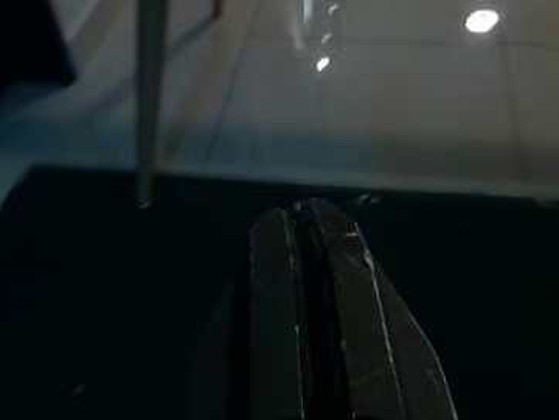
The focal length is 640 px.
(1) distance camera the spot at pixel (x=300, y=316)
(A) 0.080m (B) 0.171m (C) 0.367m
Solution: A
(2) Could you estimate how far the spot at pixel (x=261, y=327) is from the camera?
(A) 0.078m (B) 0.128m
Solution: A
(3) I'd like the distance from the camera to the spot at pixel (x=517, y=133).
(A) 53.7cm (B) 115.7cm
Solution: B
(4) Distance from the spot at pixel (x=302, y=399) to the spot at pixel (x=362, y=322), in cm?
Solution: 1.2cm
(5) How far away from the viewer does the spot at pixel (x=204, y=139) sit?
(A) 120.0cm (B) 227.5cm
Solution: A
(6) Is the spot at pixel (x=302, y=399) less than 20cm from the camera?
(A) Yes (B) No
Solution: A
